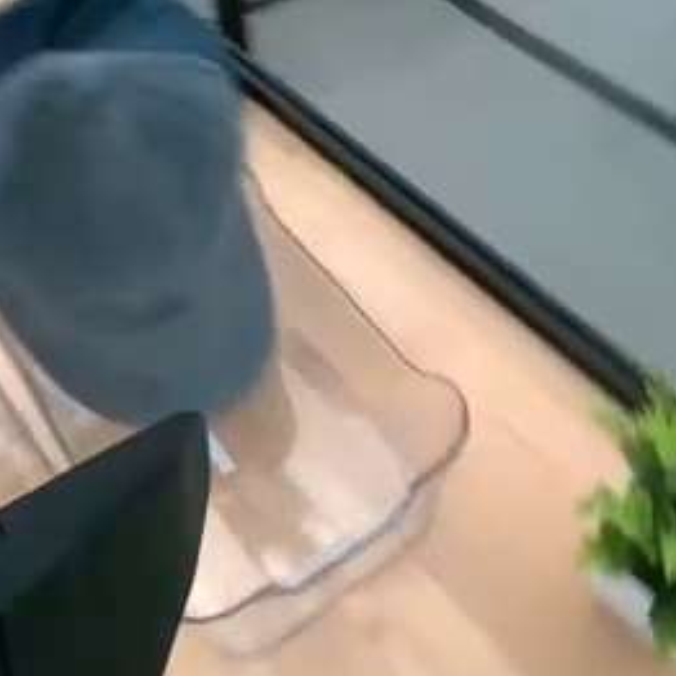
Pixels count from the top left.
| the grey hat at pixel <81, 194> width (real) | 20.2 centimetres |
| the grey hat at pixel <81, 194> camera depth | 37.4 centimetres |
